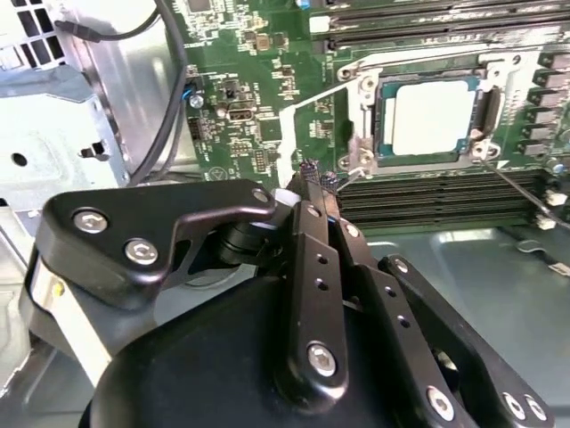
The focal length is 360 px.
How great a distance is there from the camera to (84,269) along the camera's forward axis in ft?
0.23

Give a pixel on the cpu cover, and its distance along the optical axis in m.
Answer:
(364,108), 0.202 m

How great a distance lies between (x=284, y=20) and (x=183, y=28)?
5.4cm

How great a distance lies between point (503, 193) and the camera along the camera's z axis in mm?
240

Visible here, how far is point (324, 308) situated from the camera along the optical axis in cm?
7.6

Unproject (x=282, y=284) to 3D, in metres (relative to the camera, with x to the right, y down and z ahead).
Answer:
(0.000, 0.018, 0.089)

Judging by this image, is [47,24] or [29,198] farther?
[47,24]

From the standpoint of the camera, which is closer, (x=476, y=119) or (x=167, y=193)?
(x=167, y=193)

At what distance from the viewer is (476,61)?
0.19 m

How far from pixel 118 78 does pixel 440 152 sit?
0.21m

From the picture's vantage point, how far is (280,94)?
20.6cm

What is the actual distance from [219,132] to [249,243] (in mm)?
128

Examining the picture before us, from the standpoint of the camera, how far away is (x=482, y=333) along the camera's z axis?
193 mm

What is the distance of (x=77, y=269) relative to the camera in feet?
0.23

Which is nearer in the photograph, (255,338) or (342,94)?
(255,338)

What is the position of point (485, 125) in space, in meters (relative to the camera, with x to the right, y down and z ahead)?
(0.123, -0.053, 0.213)

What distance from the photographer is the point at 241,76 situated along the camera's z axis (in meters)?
0.20

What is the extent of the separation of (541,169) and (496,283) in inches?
3.20

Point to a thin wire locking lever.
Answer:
[349, 174]
